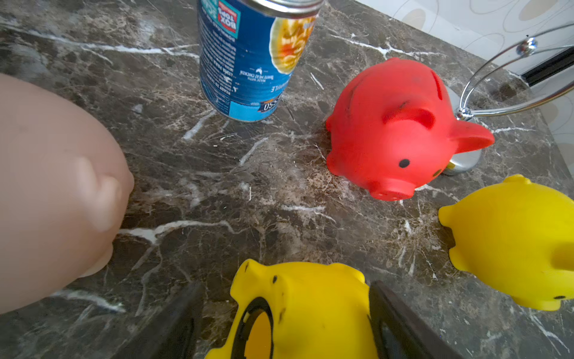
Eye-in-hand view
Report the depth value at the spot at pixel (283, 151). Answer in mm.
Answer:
213 millimeters
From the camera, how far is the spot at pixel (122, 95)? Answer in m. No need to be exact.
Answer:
0.17 meters
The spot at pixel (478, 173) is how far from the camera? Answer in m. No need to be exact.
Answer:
0.33 meters
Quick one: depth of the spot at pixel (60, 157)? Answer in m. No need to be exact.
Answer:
0.08 meters
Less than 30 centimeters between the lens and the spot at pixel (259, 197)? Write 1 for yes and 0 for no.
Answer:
1
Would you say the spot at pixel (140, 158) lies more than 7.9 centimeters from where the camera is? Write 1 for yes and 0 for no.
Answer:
1
